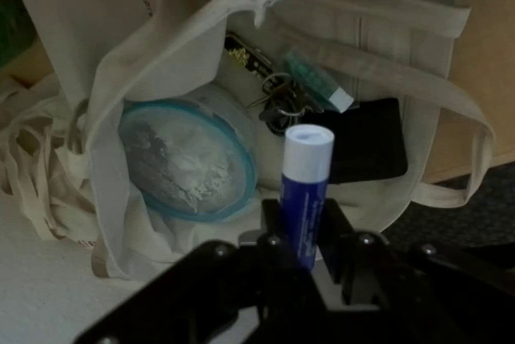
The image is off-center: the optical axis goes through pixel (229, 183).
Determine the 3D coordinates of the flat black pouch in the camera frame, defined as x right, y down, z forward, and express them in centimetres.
(14.0, -3.8, 36.7)

